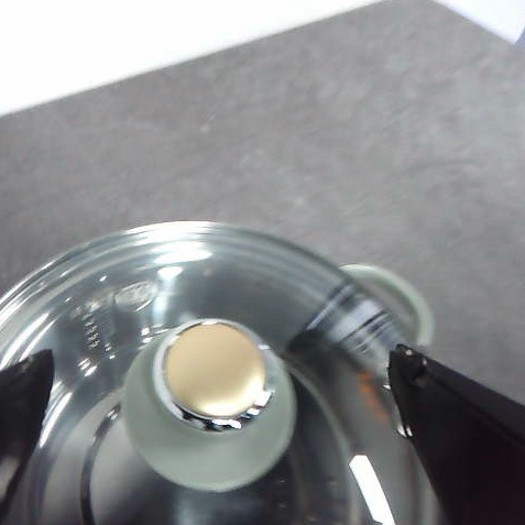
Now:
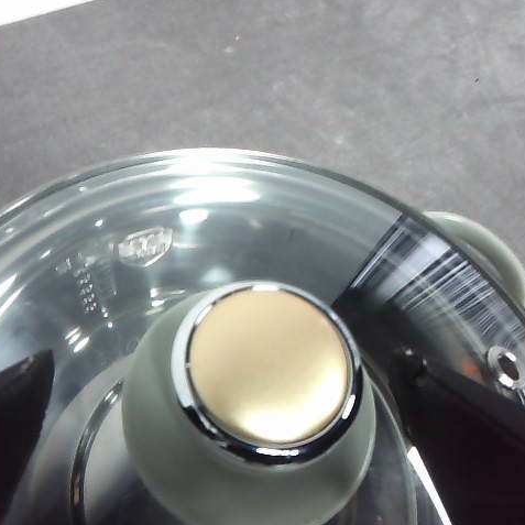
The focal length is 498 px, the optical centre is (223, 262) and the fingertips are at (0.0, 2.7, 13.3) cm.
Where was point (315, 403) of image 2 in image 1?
[244, 394]
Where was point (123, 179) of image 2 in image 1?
[118, 247]
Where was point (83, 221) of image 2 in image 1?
[89, 278]
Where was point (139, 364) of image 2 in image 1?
[133, 376]
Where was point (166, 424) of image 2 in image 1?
[152, 413]
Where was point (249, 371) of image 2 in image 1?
[203, 376]
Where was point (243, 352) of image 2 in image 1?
[199, 364]
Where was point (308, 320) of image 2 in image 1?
[238, 342]
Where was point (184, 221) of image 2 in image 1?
[164, 276]
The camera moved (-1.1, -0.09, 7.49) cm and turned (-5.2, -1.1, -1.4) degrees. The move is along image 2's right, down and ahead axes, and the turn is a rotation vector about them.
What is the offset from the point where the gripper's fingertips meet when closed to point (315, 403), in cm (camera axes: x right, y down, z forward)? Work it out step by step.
In image 1: (244, 394)
Lens distortion: small
Without the rotation = (244, 394) rotated by (5.2, 1.1, 1.4) degrees = (250, 347)
Disparity in x = 250 - 315 = -65 px
Pixels from centre = 250 - 223 = 27 px
Depth = (focal length * move right - pixels from centre * move ahead) / disparity = (498 * (-1.1) - 27 * 7.49) / (-65) = (-547.8 - 202.23) / (-65) = -750.03 / (-65) = 11.5 cm
Right of the camera = (x - centre x) * depth / focal length = (315 - 223) * 11.5 / 498 = 2.1 cm
Down from the camera = (y - centre y) * depth / focal length = (403 - 262) * 11.5 / 498 = 3.3 cm
Offset = (right, down, depth) - fingertips = (2.1, 3.3, 11.5) - (0.0, 2.7, 13.3) = (2.1, 0.6, -1.8) cm
Between the fingers? maybe
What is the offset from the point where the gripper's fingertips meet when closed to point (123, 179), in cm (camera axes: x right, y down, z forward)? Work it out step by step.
In image 1: (118, 247)
Lens distortion: small
Without the rotation = (118, 247) rotated by (5.2, 1.1, 1.4) degrees = (128, 199)
Disparity in y = 199 - 179 = 20 px
Pixels from centre = 199 - 262 = -63 px
Depth = (focal length * move down - pixels from centre * move ahead) / disparity = (498 * (-0.09) - (-63) * 7.49) / 20 = (-44.82 - (-471.87)) / 20 = 427.05 / 20 = 21.4 cm
Right of the camera = (x - centre x) * depth / focal length = (123 - 223) * 21.4 / 498 = -4.3 cm
Down from the camera = (y - centre y) * depth / focal length = (179 - 262) * 21.4 / 498 = -3.6 cm
Offset = (right, down, depth) - fingertips = (-4.3, -3.6, 21.4) - (0.0, 2.7, 13.3) = (-4.3, -6.3, 8.1) cm
Between the fingers? no
